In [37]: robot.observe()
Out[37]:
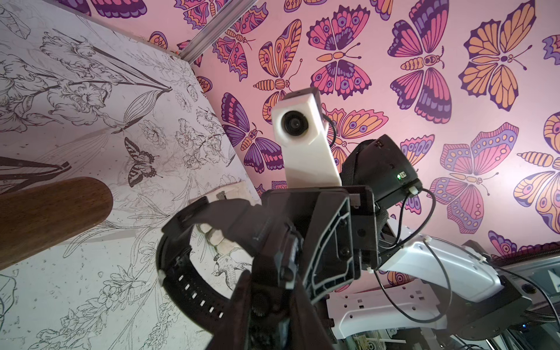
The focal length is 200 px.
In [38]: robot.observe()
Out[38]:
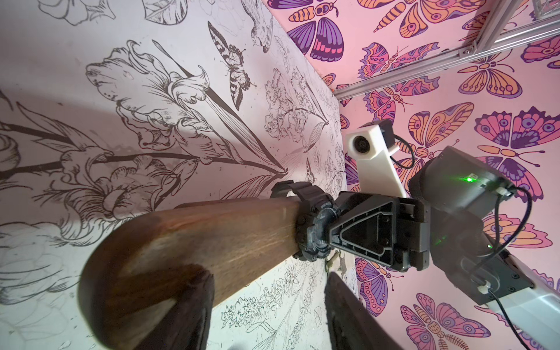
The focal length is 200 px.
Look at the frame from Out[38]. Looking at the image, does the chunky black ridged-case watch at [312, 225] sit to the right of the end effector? yep
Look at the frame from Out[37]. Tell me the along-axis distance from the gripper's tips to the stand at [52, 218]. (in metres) Roughly 0.070 m.
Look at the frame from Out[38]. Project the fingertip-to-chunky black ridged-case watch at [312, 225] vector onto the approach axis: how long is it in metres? The chunky black ridged-case watch at [312, 225]: 0.072 m.
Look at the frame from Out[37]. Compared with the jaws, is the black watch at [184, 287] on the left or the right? Left, judging by the image.
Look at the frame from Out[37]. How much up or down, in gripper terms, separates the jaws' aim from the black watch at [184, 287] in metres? Move 0.024 m down.
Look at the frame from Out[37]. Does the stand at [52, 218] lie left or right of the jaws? Going by the photo, left.
